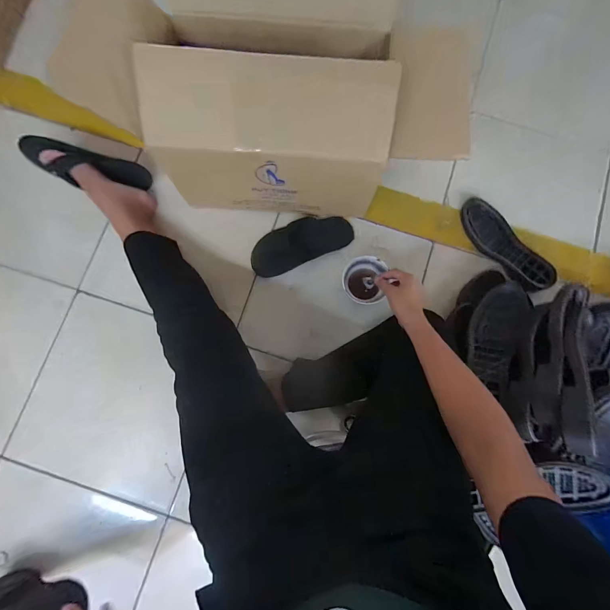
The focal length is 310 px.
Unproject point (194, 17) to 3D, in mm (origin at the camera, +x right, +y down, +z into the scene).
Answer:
(-220, -574, 621)

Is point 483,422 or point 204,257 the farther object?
point 204,257

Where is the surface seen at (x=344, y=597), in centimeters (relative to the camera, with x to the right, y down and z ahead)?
(3.6, 27.1, 28.3)

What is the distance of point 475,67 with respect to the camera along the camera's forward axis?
84.9 centimetres

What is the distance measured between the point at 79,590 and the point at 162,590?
0.167 meters

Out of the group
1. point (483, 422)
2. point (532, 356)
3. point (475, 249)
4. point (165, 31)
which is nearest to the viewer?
point (483, 422)

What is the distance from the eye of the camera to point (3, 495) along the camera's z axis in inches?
28.52

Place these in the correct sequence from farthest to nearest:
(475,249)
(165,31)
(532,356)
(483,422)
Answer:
(475,249) > (165,31) > (532,356) > (483,422)

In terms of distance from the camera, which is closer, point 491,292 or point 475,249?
point 491,292

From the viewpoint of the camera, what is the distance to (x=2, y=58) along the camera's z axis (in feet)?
2.726

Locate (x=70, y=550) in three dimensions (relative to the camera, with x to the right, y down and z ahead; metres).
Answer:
(-0.500, 0.521, 0.658)

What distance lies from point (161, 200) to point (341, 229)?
45.1 centimetres

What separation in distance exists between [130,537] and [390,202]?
100.3cm

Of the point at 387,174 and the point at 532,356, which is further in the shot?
the point at 387,174

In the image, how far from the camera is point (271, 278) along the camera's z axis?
0.761 m

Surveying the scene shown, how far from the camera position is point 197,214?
777 mm

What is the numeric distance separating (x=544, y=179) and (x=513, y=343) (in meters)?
0.566

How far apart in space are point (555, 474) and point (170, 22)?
110.1 cm

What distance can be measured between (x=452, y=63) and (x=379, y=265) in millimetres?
414

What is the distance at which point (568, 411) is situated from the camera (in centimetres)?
50.8

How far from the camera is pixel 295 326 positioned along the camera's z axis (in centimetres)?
76.3

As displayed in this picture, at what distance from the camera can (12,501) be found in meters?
0.713

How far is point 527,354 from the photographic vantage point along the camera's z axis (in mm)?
548
